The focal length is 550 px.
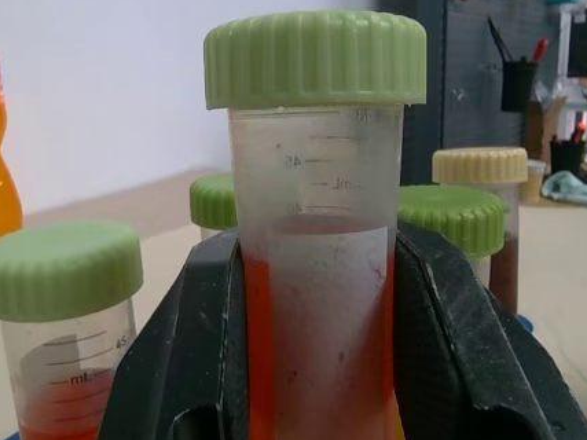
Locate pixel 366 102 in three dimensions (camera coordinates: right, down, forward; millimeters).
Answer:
(10, -16, 73)

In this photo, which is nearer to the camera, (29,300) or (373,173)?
(373,173)

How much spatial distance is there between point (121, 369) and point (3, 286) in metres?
0.059

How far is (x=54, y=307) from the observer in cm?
10.8

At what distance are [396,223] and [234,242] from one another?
0.089 feet

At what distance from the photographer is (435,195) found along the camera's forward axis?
14.6cm

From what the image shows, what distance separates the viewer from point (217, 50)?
0.247 ft

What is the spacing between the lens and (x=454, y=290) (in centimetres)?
7.4

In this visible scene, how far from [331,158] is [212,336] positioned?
0.029 meters

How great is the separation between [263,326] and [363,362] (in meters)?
0.016

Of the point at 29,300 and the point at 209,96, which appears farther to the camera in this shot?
the point at 29,300

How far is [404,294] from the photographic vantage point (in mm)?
81

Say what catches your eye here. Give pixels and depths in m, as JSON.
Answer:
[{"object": "pale green ribbed cap", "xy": [315, 62], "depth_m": 0.070}]

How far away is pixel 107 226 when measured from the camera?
0.419 feet

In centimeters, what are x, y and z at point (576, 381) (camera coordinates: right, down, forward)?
(14.0, 8.0, 28.0)

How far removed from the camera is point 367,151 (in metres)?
0.078

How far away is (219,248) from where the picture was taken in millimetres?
86
